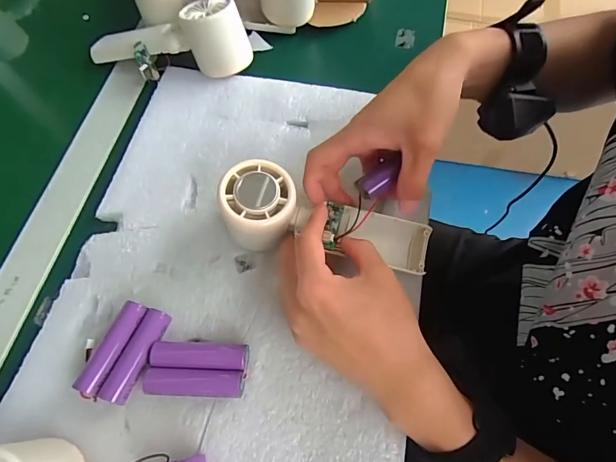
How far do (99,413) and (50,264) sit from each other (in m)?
0.139

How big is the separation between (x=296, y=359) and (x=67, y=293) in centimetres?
19.0

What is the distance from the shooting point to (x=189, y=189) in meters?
0.355

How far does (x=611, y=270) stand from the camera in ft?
0.809

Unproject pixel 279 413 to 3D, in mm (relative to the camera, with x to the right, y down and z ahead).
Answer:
(-19, 129, 269)

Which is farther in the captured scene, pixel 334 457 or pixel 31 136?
pixel 31 136

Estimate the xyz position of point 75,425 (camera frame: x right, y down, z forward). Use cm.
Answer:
(-15.7, 13.3, 27.3)

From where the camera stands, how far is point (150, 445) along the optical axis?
270 mm

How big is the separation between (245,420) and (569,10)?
131.0cm

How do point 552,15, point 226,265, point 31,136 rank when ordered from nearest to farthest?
point 226,265 → point 31,136 → point 552,15

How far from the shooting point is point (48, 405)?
0.277m

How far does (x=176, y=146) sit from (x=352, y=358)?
0.838 feet

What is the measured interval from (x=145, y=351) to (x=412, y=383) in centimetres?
18.8

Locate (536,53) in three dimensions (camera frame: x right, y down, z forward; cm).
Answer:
(18.1, -14.0, 29.4)

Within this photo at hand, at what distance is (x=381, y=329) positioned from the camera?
0.751 ft

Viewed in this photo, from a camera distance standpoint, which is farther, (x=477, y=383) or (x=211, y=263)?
(x=477, y=383)

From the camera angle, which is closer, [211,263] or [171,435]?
[171,435]

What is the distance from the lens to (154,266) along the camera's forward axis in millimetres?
325

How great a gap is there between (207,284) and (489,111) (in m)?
0.264

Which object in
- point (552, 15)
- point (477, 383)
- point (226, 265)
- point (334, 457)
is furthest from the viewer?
point (552, 15)

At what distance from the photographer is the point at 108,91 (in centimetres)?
42.0

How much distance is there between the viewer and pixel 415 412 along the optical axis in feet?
0.751

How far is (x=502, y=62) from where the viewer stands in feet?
0.946
